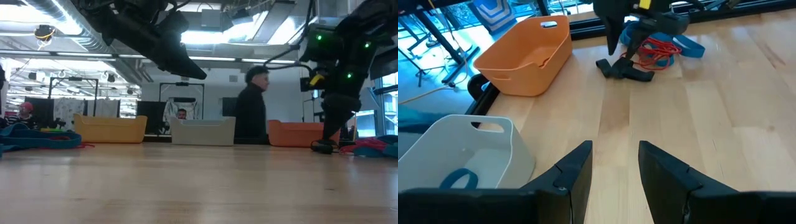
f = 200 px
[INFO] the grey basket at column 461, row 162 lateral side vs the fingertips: Left.
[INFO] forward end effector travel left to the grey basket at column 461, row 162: 17 cm.
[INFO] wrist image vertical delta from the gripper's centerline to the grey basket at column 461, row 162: Down: 12 cm.
